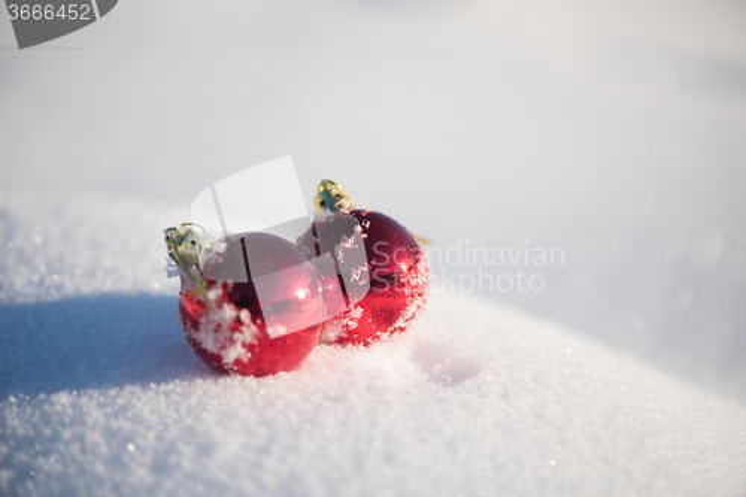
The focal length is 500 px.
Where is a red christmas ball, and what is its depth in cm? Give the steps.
Location: (252, 306)
Opposite edges: (191, 345), (312, 267)
Size in the image = √((312 − 191)² + (345 − 267)²) = 144 px
Actual size ≈ 6.0 cm
Depth = focal length × actual size / size in the image = 500 × 6.0 / 144 = 20.8 cm
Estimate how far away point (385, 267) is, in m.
0.246
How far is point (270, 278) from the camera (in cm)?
20.8
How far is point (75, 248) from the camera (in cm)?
29.0
